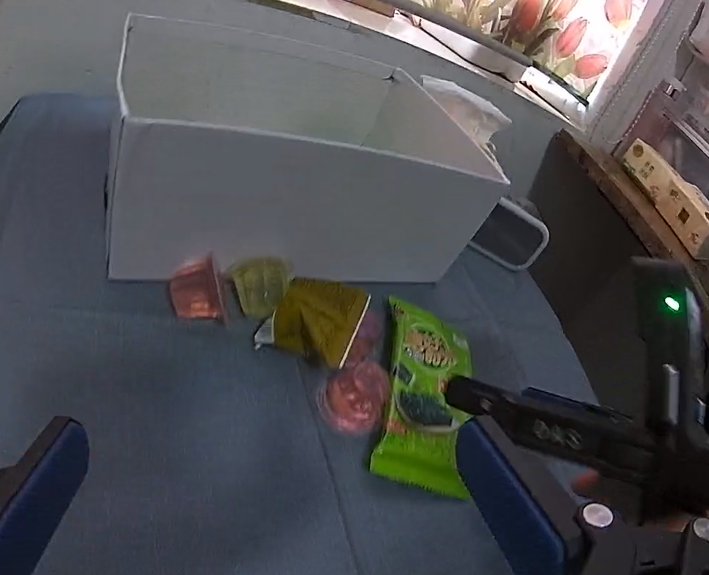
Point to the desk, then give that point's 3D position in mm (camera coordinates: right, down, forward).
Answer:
(166,441), at (-96, 82, 211)

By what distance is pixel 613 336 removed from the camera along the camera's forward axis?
4.227ft

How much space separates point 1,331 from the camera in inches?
7.81

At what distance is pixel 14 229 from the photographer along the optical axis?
245 millimetres

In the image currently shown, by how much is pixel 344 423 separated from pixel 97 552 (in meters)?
0.16

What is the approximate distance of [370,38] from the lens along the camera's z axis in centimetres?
54.8

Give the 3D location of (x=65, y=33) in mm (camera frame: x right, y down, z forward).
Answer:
(-336, -316, 397)

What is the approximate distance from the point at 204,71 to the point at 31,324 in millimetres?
278

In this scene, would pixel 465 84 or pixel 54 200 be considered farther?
pixel 465 84

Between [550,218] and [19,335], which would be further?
[550,218]

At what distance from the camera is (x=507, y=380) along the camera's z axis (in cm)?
36.8

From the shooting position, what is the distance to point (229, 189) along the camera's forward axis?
0.797 feet

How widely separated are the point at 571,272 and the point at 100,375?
4.089ft

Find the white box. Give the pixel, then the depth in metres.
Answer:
(298,193), 0.265 metres

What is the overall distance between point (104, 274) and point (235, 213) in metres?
0.10

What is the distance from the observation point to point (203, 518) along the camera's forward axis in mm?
193

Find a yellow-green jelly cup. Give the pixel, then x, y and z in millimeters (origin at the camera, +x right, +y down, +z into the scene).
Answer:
(259,283), at (-61, -2, 283)

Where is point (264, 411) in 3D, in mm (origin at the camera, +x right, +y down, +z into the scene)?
(-51, 72, 251)

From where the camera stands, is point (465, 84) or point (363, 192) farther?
point (465, 84)

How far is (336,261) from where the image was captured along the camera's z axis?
33.3 centimetres
